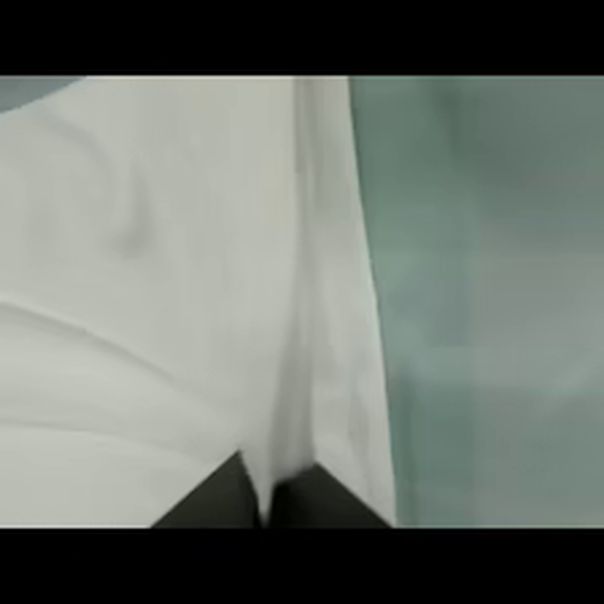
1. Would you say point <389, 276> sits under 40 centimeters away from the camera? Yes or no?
Yes.
